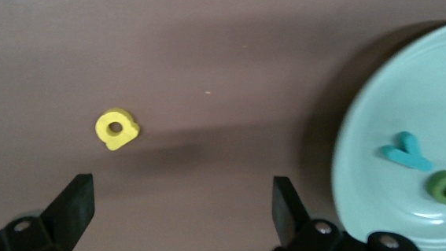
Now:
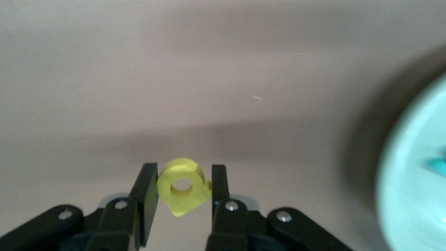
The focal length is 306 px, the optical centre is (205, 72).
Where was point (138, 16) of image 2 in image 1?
[83, 19]
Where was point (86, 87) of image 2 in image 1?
[37, 92]
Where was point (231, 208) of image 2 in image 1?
on the gripper
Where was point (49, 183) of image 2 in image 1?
[3, 194]
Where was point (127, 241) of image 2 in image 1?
on the gripper
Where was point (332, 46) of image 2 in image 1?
[277, 40]
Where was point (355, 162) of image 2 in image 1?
[312, 155]
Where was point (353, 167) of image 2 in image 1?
[311, 160]
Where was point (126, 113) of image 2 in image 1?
[78, 117]
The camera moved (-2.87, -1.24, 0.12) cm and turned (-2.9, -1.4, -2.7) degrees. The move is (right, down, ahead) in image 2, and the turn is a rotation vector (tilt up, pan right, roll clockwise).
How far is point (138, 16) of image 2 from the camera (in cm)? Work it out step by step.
Match in image 1: (83, 19)
Lens distortion: small
Corrected for the turn = (83, 19) rotated by (2.9, 1.4, 2.7) degrees = (93, -2)
Disparity in x = 93 - 138 = -45 px
Pixels from centre = 93 - 205 = -112 px
Depth = (focal length * move right - pixels from centre * move ahead) / disparity = (306 * (-2.87) - (-112) * 0.12) / (-45) = (-878.22 - (-13.44)) / (-45) = -864.78 / (-45) = 19.2 cm
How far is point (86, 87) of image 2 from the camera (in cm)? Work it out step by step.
Match in image 1: (37, 92)
Lens distortion: small
Corrected for the turn = (37, 92) rotated by (2.9, 1.4, 2.7) degrees = (46, 69)
Disparity in x = 46 - 86 = -40 px
Pixels from centre = 46 - 205 = -159 px
Depth = (focal length * move right - pixels from centre * move ahead) / disparity = (306 * (-2.87) - (-159) * 0.12) / (-40) = (-878.22 - (-19.08)) / (-40) = -859.14 / (-40) = 21.5 cm
